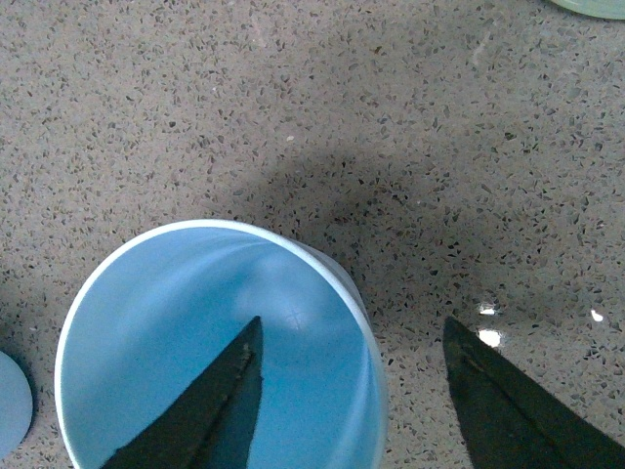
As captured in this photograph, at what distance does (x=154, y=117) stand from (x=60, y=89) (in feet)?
0.166

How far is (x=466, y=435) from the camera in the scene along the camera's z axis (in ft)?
0.287

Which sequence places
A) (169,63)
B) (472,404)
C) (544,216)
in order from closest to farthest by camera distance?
(472,404) → (544,216) → (169,63)

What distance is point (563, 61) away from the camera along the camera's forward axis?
0.138 meters

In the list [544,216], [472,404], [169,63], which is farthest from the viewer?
[169,63]

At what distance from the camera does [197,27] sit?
163 mm

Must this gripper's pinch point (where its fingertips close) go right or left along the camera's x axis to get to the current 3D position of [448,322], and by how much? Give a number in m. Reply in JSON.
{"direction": "right", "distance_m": 0.026}

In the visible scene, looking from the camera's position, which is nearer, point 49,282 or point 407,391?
point 407,391

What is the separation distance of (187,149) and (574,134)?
0.493 feet

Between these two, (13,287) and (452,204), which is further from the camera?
(13,287)

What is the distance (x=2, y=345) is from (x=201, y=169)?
13.3 cm

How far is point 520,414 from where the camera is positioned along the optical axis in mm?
68

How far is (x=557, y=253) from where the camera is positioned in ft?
0.460

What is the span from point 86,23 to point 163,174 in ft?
0.257

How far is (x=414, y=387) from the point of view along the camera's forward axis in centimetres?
15.1

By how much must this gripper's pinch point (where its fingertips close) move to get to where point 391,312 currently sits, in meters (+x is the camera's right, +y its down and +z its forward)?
(0.022, 0.006, 0.051)

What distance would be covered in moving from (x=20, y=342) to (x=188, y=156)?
123 millimetres

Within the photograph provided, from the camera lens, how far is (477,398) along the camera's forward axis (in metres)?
0.082

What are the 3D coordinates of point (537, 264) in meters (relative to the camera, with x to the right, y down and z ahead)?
(0.082, 0.009, 0.141)

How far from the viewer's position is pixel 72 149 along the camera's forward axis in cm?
17.6

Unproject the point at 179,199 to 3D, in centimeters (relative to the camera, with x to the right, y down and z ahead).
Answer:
(-5.7, -1.7, 16.6)

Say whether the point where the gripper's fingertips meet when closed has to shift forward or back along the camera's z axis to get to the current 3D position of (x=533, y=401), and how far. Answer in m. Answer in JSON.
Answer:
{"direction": "back", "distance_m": 0.031}

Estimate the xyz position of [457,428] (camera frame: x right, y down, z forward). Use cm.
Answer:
(5.6, 7.3, 14.8)

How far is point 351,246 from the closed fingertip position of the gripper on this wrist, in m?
0.057

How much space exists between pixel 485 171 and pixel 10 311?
0.222 m

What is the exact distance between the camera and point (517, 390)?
2.85 inches
